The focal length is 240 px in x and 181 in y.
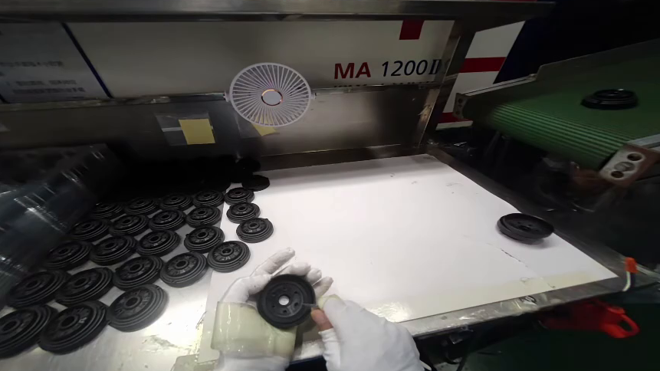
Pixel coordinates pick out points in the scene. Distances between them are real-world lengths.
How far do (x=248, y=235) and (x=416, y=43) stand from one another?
0.725 meters

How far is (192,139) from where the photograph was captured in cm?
57.6

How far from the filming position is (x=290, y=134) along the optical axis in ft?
2.091

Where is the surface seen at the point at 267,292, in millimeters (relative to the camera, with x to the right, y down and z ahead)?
(-71, 158, 274)

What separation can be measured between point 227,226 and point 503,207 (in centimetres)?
53.2

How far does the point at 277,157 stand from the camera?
76.4 centimetres

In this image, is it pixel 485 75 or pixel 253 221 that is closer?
pixel 253 221

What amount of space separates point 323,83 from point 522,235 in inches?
23.90

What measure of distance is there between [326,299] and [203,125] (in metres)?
0.552

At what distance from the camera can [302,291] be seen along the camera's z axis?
0.289 meters

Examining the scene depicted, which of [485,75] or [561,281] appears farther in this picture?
[485,75]

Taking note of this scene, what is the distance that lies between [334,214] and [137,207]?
0.394 m

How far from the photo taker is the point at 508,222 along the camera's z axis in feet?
1.459

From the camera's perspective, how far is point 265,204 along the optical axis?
1.618 feet

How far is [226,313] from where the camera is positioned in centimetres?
22.9

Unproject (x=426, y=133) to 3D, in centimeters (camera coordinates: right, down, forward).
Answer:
(28.9, -20.9, 74.2)

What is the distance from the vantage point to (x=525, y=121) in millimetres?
461

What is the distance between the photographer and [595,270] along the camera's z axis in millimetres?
392

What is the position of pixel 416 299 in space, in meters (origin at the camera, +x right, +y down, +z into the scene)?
(0.111, 0.196, 0.337)

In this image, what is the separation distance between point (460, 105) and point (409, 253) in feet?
1.564
